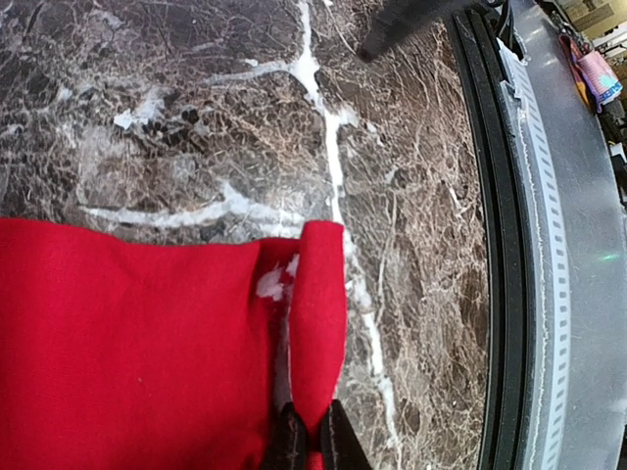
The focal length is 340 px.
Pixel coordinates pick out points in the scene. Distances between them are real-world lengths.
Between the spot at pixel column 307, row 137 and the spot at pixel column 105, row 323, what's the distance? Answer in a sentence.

Going straight from the spot at pixel column 307, row 137 to the spot at pixel column 105, row 323 covers 9.3cm.

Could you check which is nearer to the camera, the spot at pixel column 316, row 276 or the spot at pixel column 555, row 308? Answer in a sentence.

Depth-wise, of the spot at pixel column 316, row 276 and the spot at pixel column 555, row 308, the nearer is the spot at pixel column 316, row 276.

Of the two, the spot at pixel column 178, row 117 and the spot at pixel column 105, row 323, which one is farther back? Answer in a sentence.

When the spot at pixel column 178, row 117 and the spot at pixel column 105, row 323 are compared by camera distance, the farther is the spot at pixel column 178, row 117.

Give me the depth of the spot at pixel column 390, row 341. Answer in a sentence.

The estimated depth of the spot at pixel column 390, row 341 from the camera is 12.3cm.

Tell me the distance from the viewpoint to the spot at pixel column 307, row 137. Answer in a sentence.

The camera sees the spot at pixel column 307, row 137 at a depth of 12.3cm.

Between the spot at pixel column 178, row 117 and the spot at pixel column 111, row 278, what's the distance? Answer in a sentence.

Measured point to point, the spot at pixel column 178, row 117 and the spot at pixel column 111, row 278 are 5.6cm apart.

